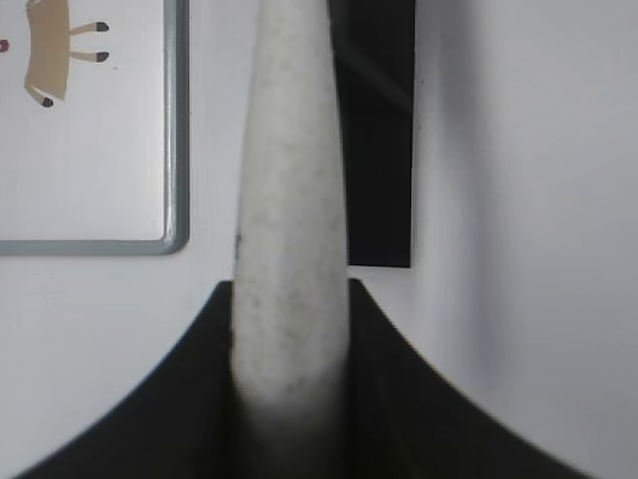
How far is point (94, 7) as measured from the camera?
30.3 cm

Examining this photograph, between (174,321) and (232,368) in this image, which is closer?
(232,368)

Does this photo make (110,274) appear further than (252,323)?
Yes

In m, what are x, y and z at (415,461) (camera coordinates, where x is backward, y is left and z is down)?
(-0.065, -0.010, 0.023)

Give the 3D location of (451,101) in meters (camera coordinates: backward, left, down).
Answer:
(-0.287, -0.064, -0.067)

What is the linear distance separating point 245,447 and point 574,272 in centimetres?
23.5

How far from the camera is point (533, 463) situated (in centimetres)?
6.5

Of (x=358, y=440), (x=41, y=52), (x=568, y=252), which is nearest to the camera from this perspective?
(x=358, y=440)

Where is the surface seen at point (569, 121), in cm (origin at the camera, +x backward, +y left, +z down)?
(-28.0, -11.7, -5.5)

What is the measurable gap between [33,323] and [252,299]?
0.274 m

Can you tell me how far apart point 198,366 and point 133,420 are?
1.4 centimetres

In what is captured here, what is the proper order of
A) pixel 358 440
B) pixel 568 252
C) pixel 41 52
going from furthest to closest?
pixel 41 52, pixel 568 252, pixel 358 440

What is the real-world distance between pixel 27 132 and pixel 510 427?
0.287 m

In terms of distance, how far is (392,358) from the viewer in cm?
8.8

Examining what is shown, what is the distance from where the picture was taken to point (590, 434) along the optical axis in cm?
28.6

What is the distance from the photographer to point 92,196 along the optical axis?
30.8 cm

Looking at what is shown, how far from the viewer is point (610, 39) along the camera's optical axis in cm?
27.6

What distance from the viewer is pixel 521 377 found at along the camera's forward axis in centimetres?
28.8

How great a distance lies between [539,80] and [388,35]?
2.91 inches

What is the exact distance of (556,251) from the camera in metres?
0.284

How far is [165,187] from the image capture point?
302 millimetres

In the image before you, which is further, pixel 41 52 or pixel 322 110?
pixel 41 52
